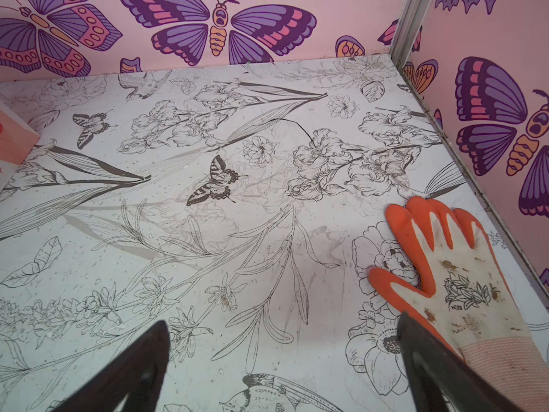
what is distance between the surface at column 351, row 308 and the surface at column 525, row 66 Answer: Somewhere around 366 mm.
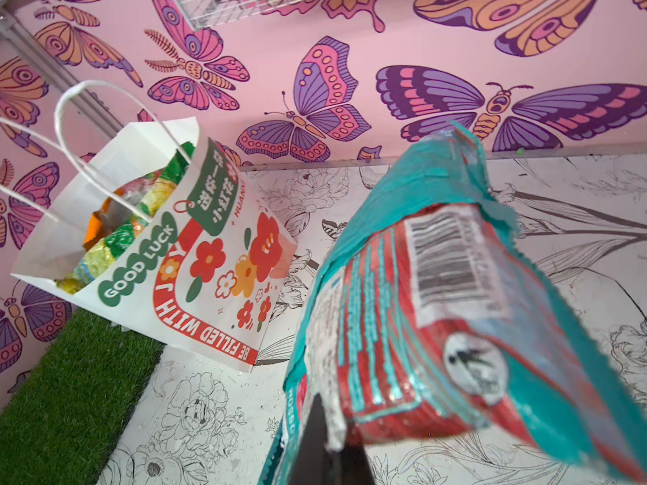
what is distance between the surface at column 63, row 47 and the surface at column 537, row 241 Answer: Somewhere around 878 mm.
